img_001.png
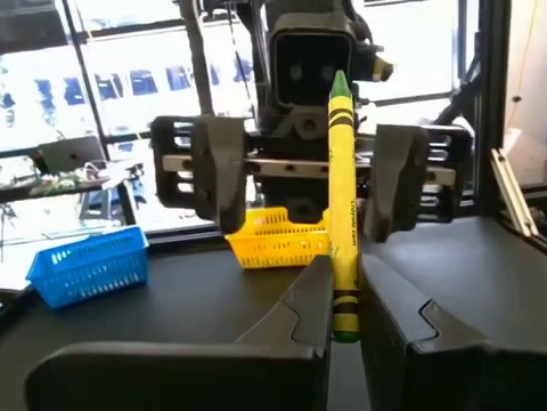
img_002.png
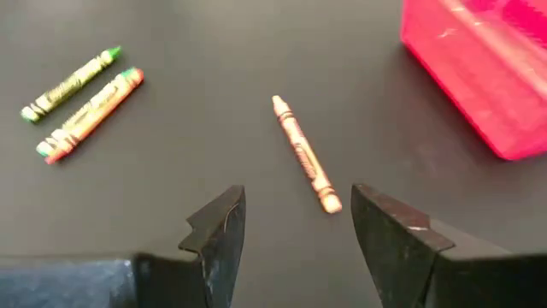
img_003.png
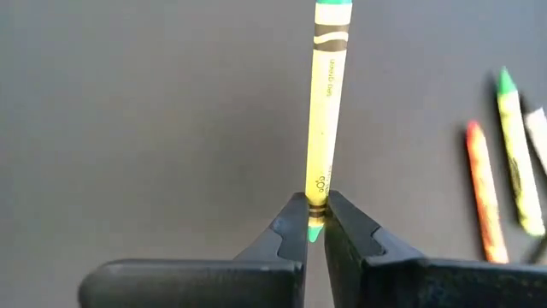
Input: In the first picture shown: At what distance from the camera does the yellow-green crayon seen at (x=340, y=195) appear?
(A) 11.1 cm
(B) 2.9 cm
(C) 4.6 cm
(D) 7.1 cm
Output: (A)
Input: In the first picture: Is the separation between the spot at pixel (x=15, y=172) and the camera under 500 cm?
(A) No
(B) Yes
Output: (B)
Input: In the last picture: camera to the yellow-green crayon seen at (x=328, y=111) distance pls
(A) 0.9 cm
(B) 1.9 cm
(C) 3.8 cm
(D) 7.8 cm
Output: (D)
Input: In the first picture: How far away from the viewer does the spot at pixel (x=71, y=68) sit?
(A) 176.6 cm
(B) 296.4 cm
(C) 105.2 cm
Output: (B)
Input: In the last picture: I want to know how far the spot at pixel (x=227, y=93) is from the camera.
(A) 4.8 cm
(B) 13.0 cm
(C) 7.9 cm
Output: (B)
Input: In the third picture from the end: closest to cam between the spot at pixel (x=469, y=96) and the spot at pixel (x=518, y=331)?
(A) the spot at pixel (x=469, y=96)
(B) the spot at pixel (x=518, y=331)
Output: (B)
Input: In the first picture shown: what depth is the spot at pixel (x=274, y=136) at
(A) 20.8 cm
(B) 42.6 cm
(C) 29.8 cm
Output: (A)
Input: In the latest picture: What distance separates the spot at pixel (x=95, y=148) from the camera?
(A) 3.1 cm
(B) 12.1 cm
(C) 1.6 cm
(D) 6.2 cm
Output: (B)
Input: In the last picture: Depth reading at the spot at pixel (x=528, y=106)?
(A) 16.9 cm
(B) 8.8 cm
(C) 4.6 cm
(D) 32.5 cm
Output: (A)
